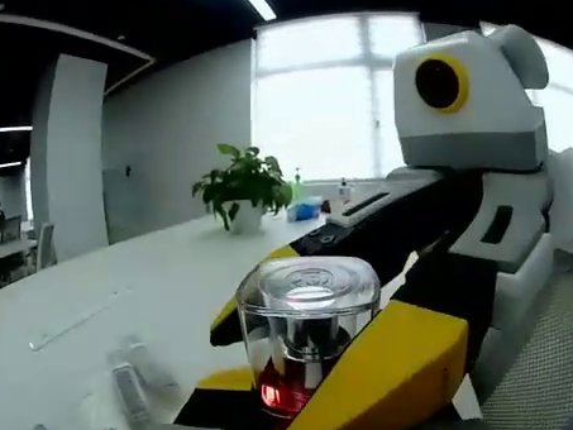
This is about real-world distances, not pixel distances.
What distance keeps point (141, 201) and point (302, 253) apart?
144.86 inches

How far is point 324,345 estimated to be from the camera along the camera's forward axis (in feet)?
0.225

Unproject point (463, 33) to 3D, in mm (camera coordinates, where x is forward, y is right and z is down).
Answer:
(76, 71, -81)

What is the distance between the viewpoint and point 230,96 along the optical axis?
106.35 inches

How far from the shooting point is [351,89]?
2358 millimetres

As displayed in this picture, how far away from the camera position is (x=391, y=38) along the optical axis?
7.089 feet

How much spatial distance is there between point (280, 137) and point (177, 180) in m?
1.333

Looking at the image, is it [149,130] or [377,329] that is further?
[149,130]

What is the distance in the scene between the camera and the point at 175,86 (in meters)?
2.943

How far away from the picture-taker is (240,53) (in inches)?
103.23

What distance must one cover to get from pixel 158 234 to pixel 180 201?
1.968 m

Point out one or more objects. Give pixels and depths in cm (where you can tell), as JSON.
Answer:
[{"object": "white table", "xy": [58, 318]}, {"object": "small bottle", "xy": [309, 318], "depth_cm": 6.9}, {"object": "potted plant", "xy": [242, 185], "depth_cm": 97.4}]

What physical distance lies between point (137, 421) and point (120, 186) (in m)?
3.933

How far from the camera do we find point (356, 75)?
7.629 feet

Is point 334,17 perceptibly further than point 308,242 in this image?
Yes

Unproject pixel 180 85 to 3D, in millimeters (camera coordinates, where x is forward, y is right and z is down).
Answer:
(2916, -1362, -1640)

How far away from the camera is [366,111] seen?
234.3cm
